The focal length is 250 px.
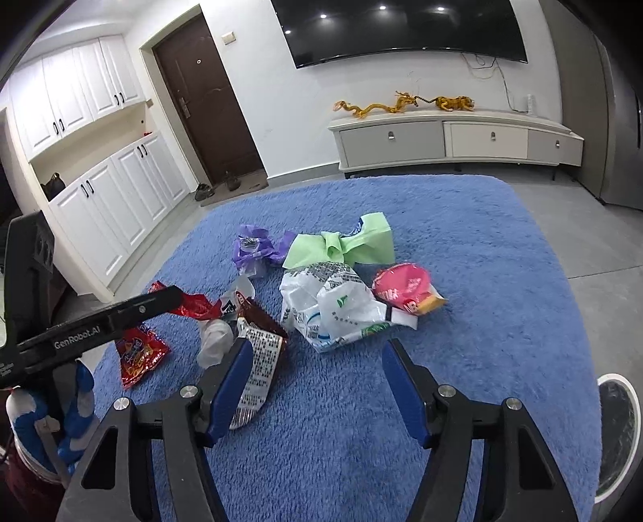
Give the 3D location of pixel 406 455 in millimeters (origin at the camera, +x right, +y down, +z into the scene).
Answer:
(52, 104, 113)

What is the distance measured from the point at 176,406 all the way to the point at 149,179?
249.2 centimetres

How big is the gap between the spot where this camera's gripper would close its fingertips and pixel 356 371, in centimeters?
5.2

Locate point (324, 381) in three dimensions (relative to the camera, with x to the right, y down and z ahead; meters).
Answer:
(0.005, 0.072, 0.166)

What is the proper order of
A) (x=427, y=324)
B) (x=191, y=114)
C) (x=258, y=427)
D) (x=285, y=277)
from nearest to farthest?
(x=258, y=427), (x=427, y=324), (x=285, y=277), (x=191, y=114)

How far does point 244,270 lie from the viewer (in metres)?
0.256

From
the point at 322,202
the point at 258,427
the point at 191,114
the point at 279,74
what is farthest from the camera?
the point at 191,114

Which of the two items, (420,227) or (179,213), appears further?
(179,213)

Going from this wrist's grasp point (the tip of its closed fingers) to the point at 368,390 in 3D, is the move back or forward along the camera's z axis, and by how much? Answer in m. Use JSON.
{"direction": "forward", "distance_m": 0.023}

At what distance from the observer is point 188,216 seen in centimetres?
213.3

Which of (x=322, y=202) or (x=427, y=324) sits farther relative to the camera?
(x=322, y=202)

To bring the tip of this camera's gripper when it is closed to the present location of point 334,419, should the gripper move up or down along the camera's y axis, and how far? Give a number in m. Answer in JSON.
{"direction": "down", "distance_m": 0.054}

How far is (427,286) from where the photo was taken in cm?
16.1

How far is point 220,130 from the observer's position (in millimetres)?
1978

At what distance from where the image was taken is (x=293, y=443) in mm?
137

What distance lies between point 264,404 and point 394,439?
95 millimetres

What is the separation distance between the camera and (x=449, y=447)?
0.051m

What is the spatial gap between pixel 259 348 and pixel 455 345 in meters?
0.138

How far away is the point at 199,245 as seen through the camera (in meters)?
0.388

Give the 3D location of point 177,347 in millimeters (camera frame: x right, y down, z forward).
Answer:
(-152, 73, 232)

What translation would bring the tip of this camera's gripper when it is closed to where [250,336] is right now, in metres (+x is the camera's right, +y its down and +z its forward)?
(-0.048, 0.003, 0.038)

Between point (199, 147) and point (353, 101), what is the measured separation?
5.771 feet

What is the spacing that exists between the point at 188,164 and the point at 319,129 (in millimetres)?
1541

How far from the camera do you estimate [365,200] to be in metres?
0.324

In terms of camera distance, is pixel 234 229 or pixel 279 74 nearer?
pixel 234 229

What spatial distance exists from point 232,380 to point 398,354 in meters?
0.069

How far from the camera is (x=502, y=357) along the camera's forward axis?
5.15 inches
